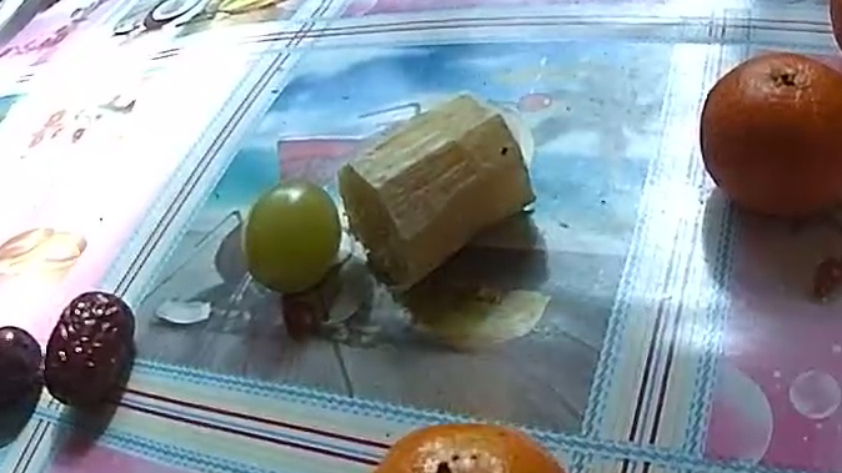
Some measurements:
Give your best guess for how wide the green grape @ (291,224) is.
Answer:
2.3 centimetres
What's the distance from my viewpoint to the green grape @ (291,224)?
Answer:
16.9 centimetres
